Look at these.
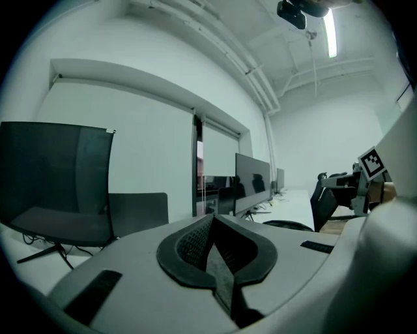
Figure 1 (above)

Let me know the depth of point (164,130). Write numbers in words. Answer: Sixty-seven centimetres.
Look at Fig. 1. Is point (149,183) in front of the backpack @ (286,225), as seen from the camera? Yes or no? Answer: No.
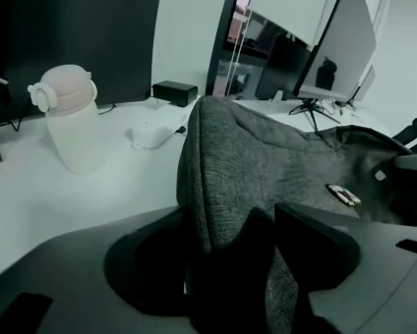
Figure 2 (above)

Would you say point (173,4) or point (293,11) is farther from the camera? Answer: Point (293,11).
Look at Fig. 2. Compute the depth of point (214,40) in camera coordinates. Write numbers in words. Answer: Forty-six centimetres.
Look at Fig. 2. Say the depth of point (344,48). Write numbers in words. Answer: Twenty-three centimetres.
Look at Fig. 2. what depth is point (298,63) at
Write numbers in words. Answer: Forty-one centimetres.
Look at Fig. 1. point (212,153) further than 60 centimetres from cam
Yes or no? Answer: Yes.
